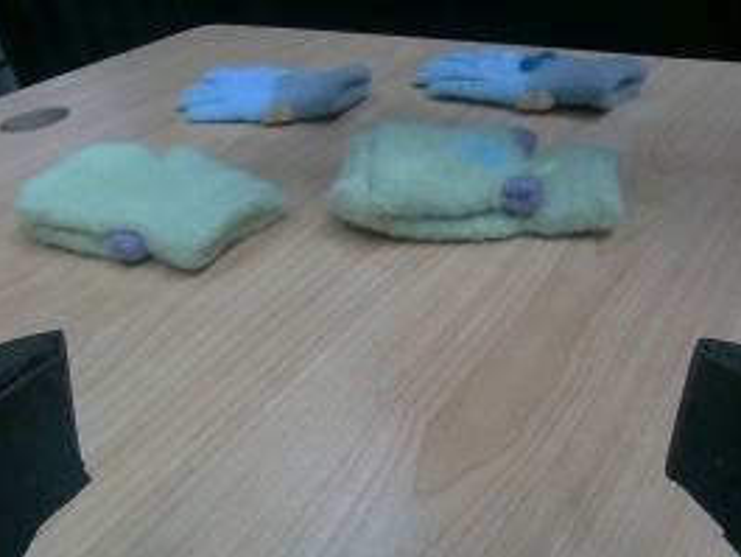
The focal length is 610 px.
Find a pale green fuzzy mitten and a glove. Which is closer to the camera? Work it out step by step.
Pale green fuzzy mitten: pixel (130, 202), depth: about 25.9 cm
Glove: pixel (239, 93), depth: about 39.0 cm
Comparison: 25.9 < 39.0
Answer: pale green fuzzy mitten
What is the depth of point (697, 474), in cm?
8.5
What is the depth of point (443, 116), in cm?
34.6
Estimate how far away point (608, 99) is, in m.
0.323
